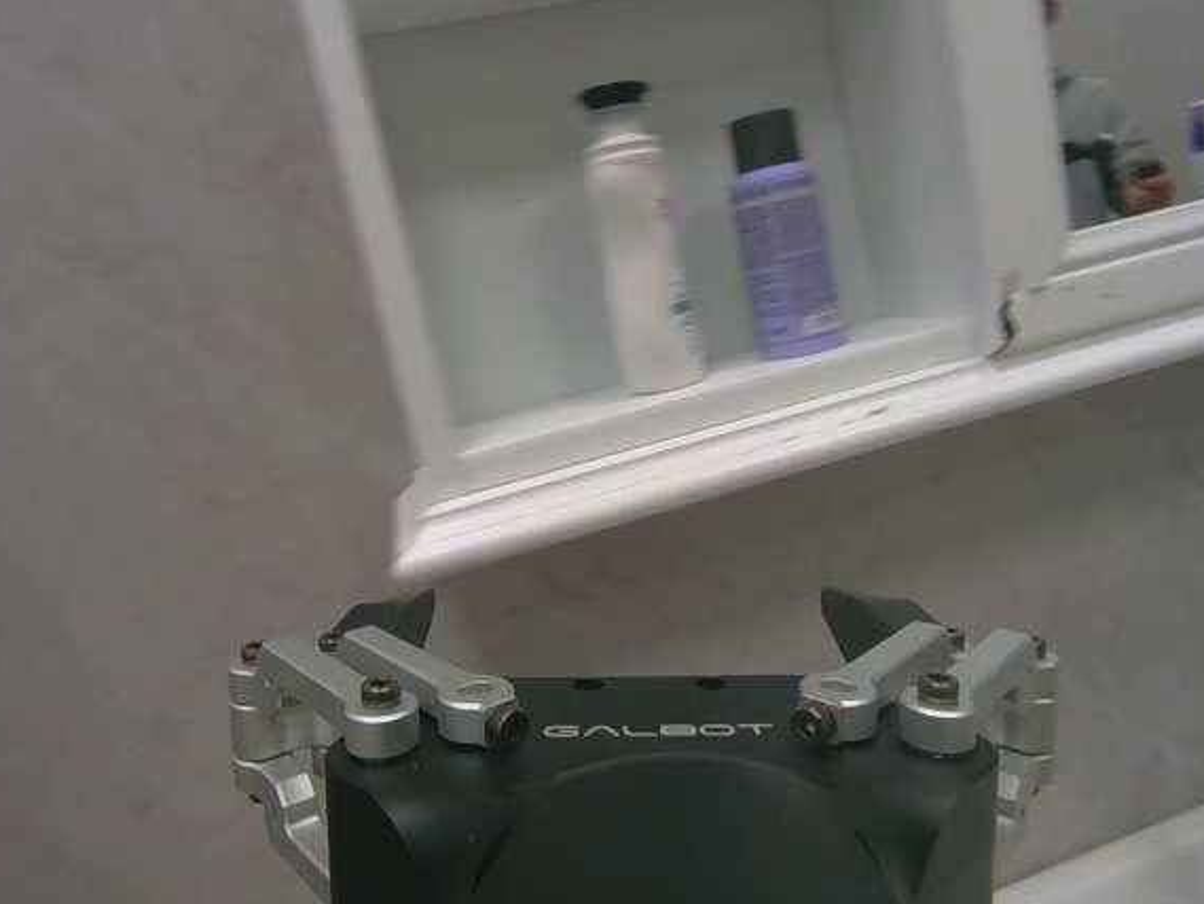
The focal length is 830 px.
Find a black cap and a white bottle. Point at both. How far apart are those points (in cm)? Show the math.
Black cap: at (764, 136), depth: about 39.2 cm
White bottle: at (657, 337), depth: about 38.2 cm
Gap in the image plane: about 10.9 cm
Depth gap = 39.2 - 38.2 = 1.0 cm
Distance = sqrt(gap in the image plane^2 + depth gap^2) = sqrt(10.9^2 + 1.0^2) = 10.9 cm
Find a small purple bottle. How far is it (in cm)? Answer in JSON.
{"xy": [788, 269], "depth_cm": 39.5}
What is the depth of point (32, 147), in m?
0.376
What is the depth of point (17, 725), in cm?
40.2
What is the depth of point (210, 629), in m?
0.416
